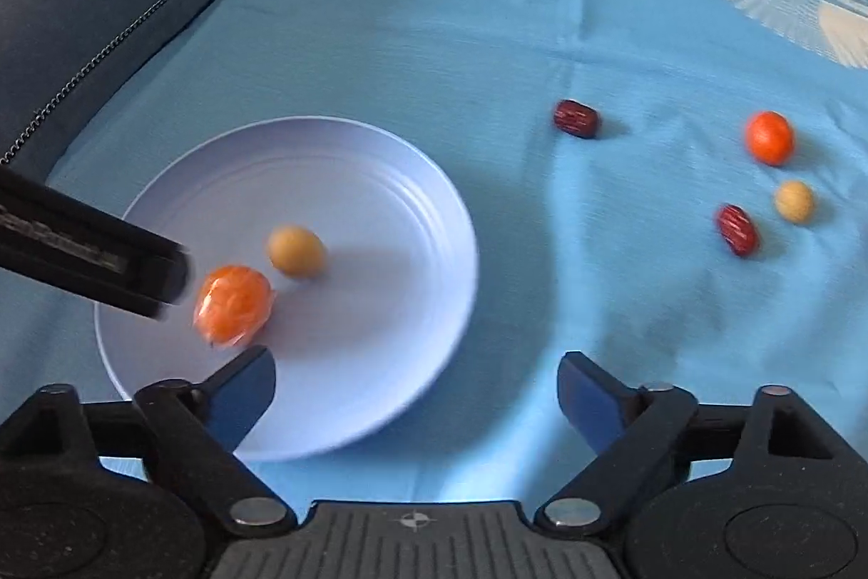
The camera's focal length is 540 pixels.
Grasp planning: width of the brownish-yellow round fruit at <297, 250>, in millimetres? About 29 millimetres.
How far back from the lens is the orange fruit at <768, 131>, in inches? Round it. About 11 inches.
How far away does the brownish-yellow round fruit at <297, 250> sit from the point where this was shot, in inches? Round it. About 10 inches.
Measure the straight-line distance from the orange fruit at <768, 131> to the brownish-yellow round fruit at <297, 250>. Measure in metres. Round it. About 0.30 metres.
